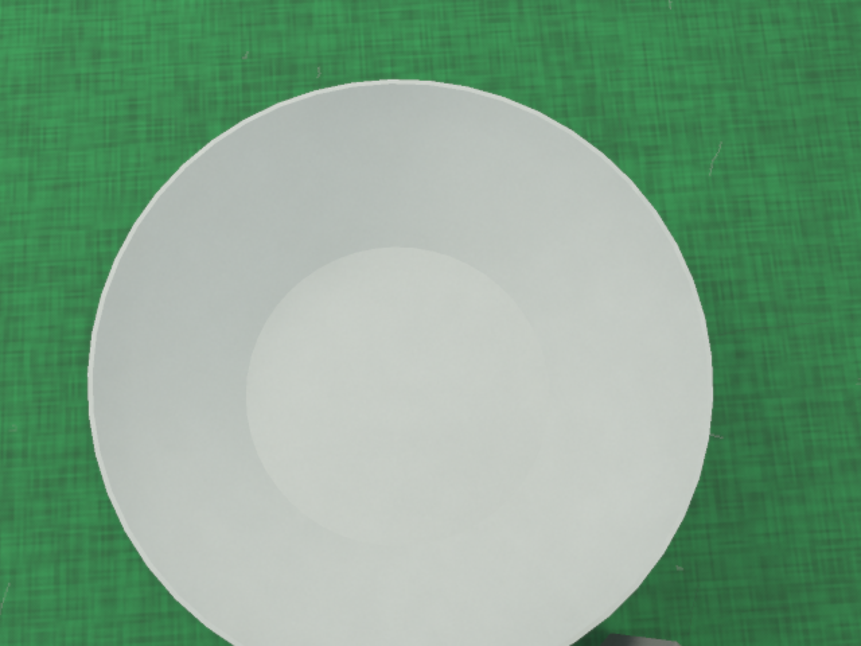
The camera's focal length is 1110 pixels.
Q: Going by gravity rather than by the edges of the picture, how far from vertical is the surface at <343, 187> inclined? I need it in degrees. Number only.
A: 46
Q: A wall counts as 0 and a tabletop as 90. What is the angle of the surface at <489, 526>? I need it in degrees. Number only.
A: 49
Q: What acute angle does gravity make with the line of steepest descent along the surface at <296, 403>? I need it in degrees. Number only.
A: 90
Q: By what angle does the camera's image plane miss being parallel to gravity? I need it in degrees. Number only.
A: 76
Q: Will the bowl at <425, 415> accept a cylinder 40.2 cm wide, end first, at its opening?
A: no
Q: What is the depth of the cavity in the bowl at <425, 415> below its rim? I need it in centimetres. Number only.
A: 4.8
